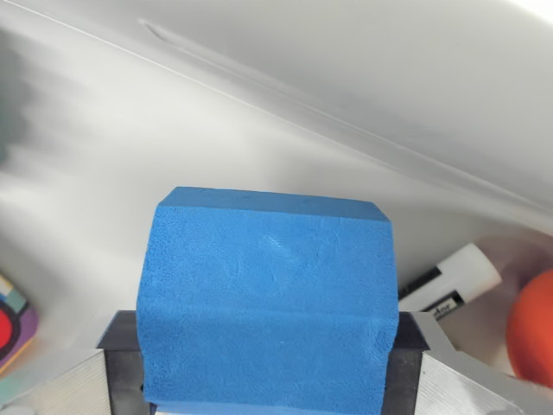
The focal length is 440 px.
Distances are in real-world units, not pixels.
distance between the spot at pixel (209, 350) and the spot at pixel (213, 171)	93 millimeters.
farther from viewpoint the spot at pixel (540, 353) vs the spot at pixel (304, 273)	The spot at pixel (540, 353).
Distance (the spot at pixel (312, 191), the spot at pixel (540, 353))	98 millimeters.
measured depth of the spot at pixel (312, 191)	173 millimeters.
